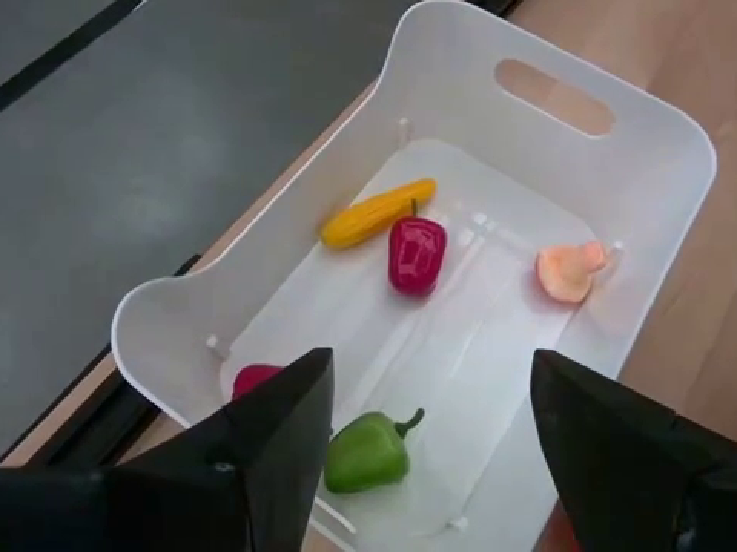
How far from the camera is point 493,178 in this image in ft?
0.87

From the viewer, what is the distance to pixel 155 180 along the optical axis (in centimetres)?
121.6

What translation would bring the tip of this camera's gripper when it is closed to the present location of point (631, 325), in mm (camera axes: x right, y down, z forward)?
(71, -4, 50)

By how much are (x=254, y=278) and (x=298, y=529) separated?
0.15 metres

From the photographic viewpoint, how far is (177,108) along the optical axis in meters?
1.30

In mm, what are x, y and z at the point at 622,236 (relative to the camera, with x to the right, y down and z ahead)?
(121, -19, 230)

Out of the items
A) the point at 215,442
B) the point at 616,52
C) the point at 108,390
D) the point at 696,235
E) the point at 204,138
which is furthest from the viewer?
the point at 204,138

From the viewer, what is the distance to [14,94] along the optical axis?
4.337 feet

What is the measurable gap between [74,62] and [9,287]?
2.131 ft

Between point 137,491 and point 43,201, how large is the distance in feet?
4.55

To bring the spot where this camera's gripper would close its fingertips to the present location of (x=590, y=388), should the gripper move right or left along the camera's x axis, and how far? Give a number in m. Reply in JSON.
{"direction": "right", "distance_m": 0.022}

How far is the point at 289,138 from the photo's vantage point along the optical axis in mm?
1267

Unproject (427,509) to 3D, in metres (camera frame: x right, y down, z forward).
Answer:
(0.025, 0.097, 0.204)

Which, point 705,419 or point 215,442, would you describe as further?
point 705,419

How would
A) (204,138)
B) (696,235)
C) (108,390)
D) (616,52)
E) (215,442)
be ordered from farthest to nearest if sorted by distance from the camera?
(204,138)
(616,52)
(696,235)
(108,390)
(215,442)

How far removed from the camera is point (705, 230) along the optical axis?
259 millimetres

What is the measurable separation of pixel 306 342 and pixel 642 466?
0.18 m

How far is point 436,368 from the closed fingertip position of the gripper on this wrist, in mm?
120

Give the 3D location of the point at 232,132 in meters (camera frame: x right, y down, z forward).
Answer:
(-0.340, -0.361, 1.270)

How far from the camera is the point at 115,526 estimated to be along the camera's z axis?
37 mm

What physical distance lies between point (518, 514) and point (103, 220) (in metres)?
1.20

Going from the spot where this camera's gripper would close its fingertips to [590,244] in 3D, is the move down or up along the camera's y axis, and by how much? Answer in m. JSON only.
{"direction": "up", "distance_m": 0.034}

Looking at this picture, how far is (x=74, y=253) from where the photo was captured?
3.750 ft

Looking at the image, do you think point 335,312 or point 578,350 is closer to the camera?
point 578,350

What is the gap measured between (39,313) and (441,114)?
3.710ft

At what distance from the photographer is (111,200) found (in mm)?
1194

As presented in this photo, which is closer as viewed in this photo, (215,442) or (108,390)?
(215,442)
